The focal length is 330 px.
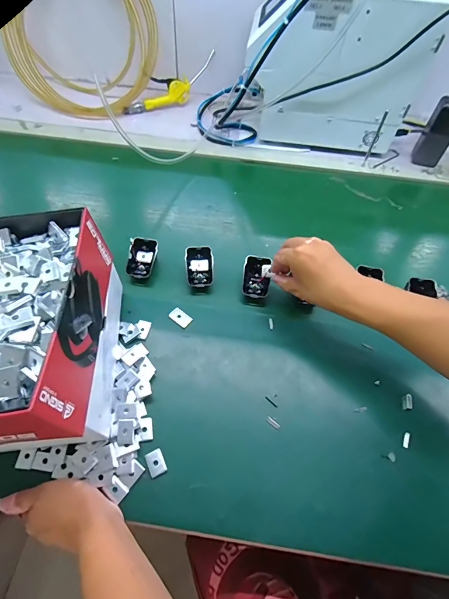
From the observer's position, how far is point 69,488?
363 millimetres

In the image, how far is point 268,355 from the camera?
0.491 m

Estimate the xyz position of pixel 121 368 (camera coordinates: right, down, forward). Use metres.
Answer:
(-0.144, 0.097, 0.461)

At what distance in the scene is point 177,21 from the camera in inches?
31.17

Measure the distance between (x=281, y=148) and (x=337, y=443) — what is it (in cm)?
63.1

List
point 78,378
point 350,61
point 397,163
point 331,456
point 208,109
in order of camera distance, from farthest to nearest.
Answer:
point 208,109 > point 397,163 > point 350,61 > point 331,456 > point 78,378

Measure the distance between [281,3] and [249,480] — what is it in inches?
32.17

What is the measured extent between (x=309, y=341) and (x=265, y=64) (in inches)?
21.64

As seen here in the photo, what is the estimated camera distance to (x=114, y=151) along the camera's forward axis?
2.437ft

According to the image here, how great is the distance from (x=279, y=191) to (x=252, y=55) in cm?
26.2

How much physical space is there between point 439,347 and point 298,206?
0.461 m

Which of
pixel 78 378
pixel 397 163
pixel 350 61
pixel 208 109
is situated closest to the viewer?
pixel 78 378

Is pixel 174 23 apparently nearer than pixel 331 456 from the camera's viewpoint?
No

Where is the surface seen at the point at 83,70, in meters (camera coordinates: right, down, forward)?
(-0.384, -0.623, 0.899)

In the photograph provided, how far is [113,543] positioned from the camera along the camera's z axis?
1.050 feet

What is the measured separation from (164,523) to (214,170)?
66.5 cm

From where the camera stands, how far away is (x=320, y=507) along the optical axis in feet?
1.349

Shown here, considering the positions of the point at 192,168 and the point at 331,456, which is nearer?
the point at 331,456

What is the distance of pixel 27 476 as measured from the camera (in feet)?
1.308

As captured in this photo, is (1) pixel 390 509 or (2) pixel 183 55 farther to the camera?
(2) pixel 183 55

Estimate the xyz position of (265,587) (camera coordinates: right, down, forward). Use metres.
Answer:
(0.056, 0.391, 0.451)

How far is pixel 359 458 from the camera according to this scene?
0.430 metres

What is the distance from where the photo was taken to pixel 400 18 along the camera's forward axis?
58.2 cm
